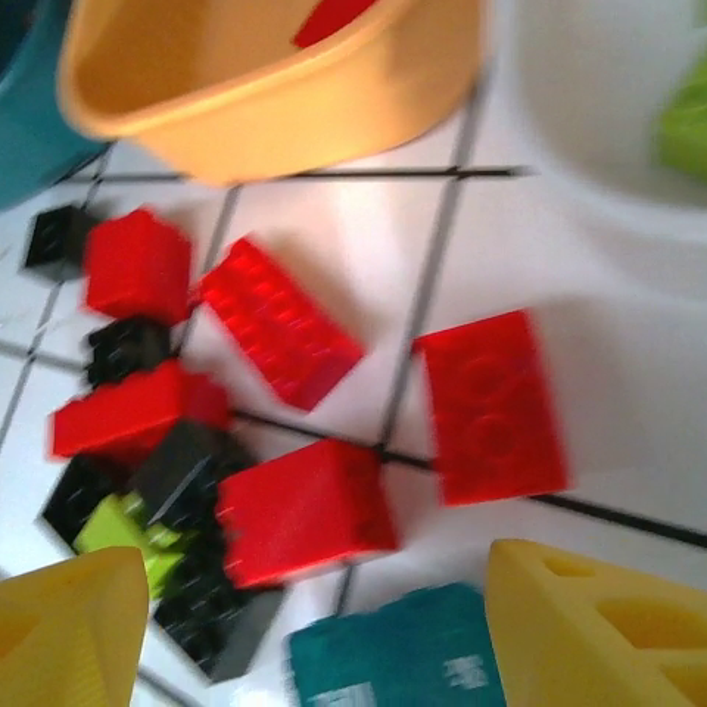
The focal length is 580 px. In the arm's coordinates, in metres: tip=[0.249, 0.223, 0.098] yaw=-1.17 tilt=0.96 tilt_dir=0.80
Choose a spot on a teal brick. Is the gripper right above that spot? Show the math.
Teal brick: pixel (396, 654)
Where the gripper would land: (440, 580)
Error right in the image ≈ -0.013 m
Error up in the image ≈ -0.017 m
Image right, in the arm's axes = (cos(yaw), sin(yaw)) = (cos(-1.17), sin(-1.17)) = (0.390, -0.921)
Image up, in the arm's axes = (-sin(yaw), cos(yaw)) = (0.921, 0.390)
Move = error right × image right + error up × image up = -0.013 × (0.390, -0.921) + (-0.017) × (0.921, 0.390) = (-0.021, 0.005) m
New position = tip + move = (0.249, 0.223) + (-0.021, 0.005) = (0.228, 0.228) m
Length of the move = √((-0.021)² + 0.005²) = 0.022 m
Lined up (within 0.02 m)? 0.022 ≥ 0.02, so no
